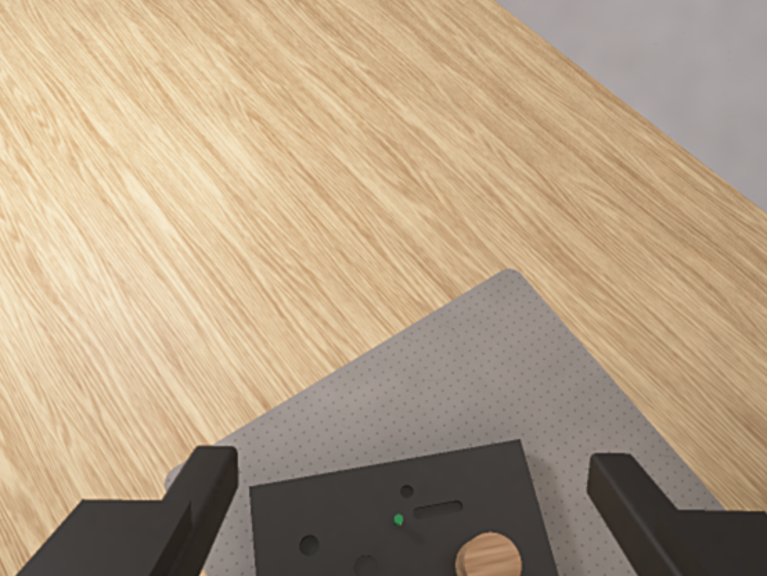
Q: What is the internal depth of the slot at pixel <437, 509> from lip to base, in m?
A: 0.005 m.
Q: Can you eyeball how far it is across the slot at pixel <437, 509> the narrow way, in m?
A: 0.009 m.
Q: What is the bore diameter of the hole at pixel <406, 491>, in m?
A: 0.010 m.
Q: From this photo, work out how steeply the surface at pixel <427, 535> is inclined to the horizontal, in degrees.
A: 0 degrees.
